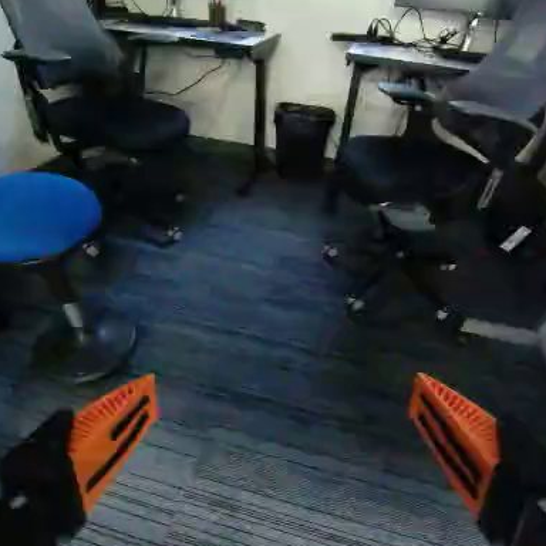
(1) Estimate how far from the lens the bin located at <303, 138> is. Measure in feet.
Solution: 6.9ft.
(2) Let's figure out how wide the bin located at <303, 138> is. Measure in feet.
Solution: 1.0ft.
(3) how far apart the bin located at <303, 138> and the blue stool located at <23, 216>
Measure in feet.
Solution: 5.7ft.
